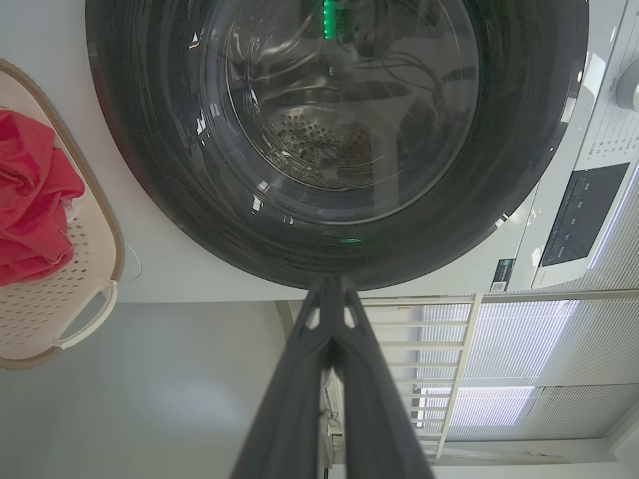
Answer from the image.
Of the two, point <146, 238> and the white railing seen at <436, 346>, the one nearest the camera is point <146, 238>.
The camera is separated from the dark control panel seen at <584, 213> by 43.0 centimetres.
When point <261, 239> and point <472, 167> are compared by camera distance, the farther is point <261, 239>.
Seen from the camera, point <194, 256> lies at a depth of 48.2 centimetres.
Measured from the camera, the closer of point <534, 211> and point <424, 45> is point <424, 45>.
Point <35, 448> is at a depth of 49.3 centimetres.
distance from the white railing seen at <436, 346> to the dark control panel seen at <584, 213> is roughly 172.1 centimetres
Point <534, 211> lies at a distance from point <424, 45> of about 26.0 centimetres.
